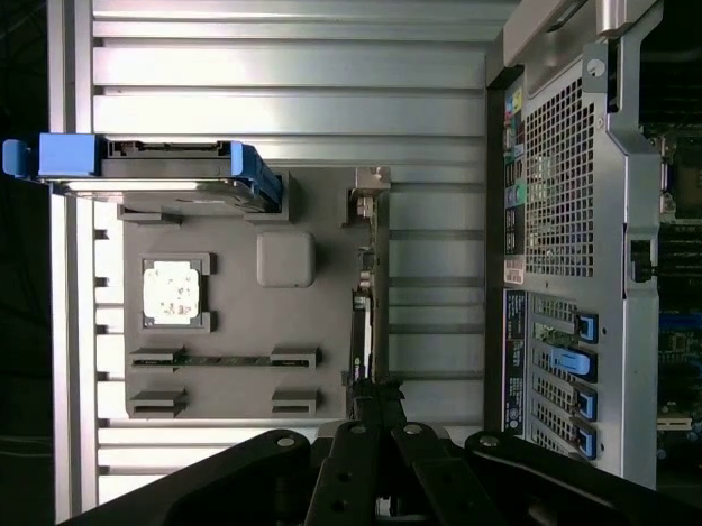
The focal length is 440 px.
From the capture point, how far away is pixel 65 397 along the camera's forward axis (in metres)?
0.36

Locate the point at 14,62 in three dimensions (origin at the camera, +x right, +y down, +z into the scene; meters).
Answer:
(-0.935, -0.558, 1.219)

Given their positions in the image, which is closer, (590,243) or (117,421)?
(590,243)

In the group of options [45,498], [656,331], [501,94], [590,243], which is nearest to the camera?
[656,331]

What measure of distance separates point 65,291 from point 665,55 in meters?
0.52

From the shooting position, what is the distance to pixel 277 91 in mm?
366

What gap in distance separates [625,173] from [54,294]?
16.24 inches

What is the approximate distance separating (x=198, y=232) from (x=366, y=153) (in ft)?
0.50

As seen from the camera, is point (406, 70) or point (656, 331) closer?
point (656, 331)

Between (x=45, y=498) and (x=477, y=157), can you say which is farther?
(x=45, y=498)

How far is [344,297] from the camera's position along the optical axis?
36.4cm

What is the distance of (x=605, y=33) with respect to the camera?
214 mm

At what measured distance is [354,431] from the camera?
10.8cm

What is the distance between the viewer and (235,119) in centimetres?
36.6

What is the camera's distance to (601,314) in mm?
222

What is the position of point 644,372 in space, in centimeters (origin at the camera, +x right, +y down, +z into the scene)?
(13.7, 5.1, 20.4)

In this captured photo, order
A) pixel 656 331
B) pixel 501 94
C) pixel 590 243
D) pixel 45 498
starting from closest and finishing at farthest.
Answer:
pixel 656 331 < pixel 590 243 < pixel 501 94 < pixel 45 498

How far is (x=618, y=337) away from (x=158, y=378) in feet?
1.07

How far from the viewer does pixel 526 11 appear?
0.28 meters

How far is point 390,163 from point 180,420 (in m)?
0.28

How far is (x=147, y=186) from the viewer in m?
0.22

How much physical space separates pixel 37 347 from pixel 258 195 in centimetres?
125.8

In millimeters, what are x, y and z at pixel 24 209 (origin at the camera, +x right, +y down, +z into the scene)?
(-894, -148, 1197)
